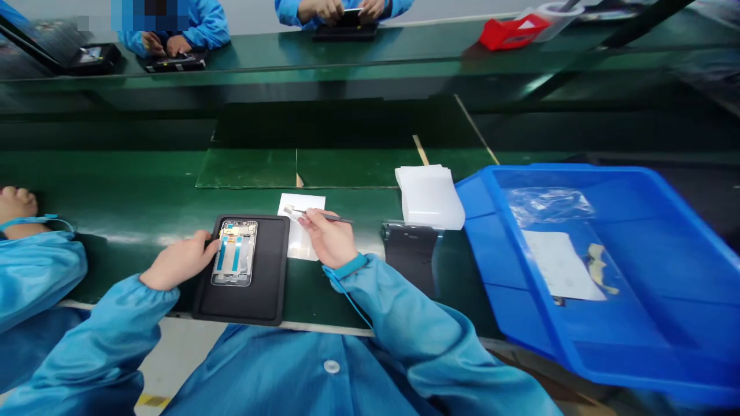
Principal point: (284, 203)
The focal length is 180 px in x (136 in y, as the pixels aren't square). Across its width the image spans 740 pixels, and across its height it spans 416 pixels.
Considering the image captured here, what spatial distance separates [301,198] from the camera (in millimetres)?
412

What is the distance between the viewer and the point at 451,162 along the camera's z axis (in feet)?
1.392

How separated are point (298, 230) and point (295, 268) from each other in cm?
9.8

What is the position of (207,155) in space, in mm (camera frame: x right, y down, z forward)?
(-209, -173, 497)

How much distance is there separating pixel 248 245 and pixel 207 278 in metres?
0.112

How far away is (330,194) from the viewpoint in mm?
412

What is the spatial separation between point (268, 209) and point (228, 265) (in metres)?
0.168

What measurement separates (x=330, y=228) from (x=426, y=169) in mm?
298

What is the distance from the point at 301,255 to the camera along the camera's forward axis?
368mm

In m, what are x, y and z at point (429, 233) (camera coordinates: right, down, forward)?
(0.272, 0.073, 0.343)

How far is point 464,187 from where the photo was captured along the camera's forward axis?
1.190ft

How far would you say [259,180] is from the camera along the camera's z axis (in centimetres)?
44.4

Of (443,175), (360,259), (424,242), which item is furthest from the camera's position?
(443,175)

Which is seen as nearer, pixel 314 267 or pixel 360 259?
pixel 360 259

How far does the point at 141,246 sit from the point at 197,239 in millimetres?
191

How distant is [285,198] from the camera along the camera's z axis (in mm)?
417

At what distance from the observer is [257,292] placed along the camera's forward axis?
0.331m

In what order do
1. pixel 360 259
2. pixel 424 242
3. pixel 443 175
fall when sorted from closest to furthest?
pixel 360 259 < pixel 424 242 < pixel 443 175

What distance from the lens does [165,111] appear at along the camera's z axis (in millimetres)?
1199

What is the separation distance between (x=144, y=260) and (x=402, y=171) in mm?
629

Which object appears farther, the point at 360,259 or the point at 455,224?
the point at 455,224

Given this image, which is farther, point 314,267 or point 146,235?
point 146,235

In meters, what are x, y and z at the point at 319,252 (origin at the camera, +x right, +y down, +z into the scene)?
(0.060, 0.110, 0.310)
